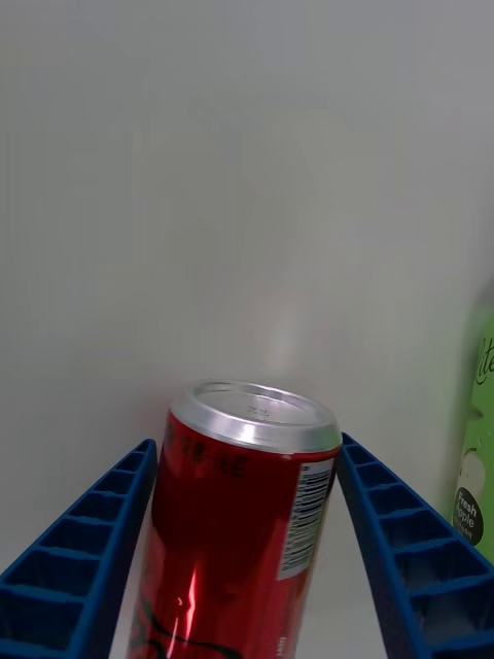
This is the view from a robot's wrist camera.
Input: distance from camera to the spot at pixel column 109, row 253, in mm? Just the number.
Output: 133
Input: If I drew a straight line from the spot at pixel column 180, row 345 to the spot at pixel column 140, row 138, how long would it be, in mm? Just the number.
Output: 70
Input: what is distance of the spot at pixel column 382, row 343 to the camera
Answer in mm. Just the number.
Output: 164
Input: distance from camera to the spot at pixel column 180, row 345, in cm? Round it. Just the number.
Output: 14
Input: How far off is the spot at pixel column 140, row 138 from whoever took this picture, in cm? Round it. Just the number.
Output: 13
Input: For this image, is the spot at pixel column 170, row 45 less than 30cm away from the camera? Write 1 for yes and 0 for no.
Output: 1
